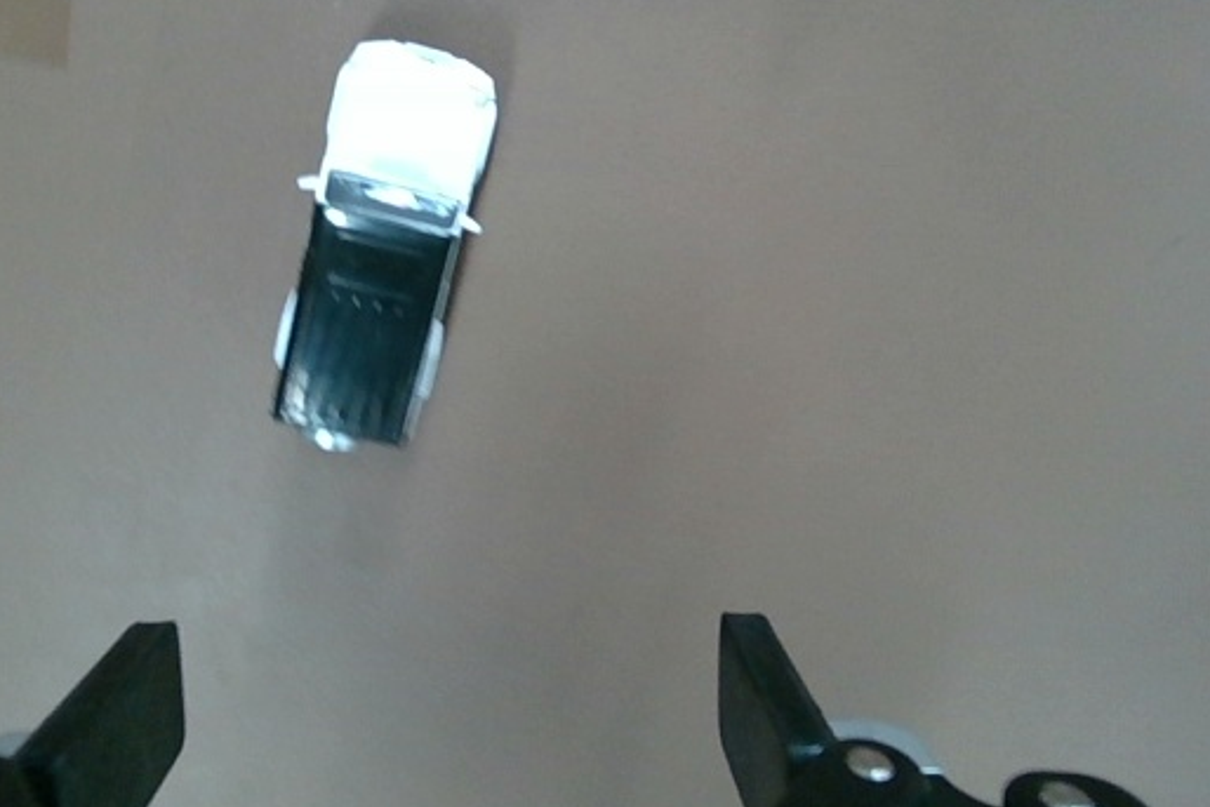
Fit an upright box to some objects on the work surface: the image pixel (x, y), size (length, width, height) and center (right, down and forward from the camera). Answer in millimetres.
white toy car: [410, 128]; [128, 51, 39]; [-72, -52, 292] mm

